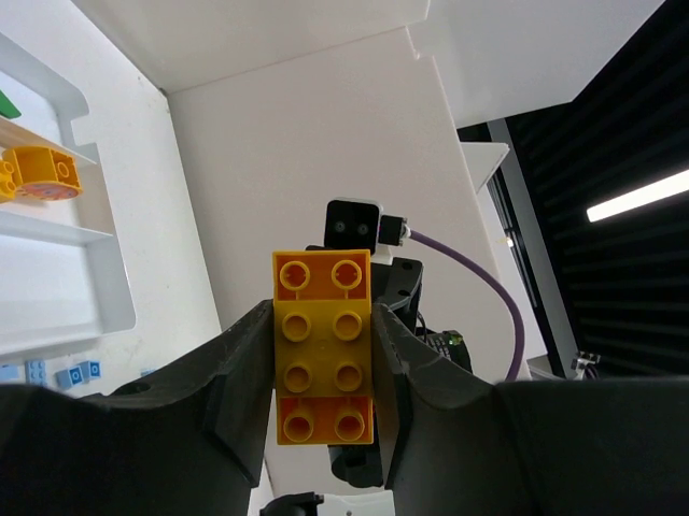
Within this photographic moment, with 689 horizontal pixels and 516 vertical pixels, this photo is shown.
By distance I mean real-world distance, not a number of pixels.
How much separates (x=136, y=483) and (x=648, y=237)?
131.41 inches

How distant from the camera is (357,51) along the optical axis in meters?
0.853

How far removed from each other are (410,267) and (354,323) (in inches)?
6.57

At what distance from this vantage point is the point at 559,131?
332.7cm

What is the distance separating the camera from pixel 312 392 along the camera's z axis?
129 mm

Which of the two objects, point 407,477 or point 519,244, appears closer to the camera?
point 407,477

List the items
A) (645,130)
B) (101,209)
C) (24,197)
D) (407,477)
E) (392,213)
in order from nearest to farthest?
(407,477) → (24,197) → (101,209) → (392,213) → (645,130)

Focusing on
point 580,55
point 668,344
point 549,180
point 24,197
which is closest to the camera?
point 24,197

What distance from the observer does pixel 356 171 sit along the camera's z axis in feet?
2.735

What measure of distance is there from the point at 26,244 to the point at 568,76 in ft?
4.810

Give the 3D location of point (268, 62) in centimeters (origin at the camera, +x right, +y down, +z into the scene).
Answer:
(-15.8, -40.8, 84.8)

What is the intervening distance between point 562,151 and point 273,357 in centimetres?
376.8

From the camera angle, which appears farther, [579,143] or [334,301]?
[579,143]

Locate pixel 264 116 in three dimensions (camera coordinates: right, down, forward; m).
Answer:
(-0.167, -0.298, 0.848)

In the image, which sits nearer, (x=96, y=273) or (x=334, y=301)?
(x=334, y=301)

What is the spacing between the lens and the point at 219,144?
0.847 meters

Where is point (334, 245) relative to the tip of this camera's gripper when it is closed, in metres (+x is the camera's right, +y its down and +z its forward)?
(-0.004, -0.031, 0.182)

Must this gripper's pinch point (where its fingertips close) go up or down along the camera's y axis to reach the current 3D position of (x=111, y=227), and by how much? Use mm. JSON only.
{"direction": "up", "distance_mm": 54}

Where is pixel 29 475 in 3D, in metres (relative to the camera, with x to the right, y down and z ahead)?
(-0.027, 0.018, 0.035)

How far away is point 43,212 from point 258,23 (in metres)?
0.523

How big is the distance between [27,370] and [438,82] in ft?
2.667

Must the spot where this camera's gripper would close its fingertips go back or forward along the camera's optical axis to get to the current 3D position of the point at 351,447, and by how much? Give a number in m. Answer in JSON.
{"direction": "forward", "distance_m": 0.193}

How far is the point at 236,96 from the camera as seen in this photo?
853 millimetres

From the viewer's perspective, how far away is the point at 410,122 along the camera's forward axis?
0.839m

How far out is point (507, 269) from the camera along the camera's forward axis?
2122 mm

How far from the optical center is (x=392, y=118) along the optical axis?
2.756ft

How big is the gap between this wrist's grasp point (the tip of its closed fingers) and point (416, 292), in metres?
0.144
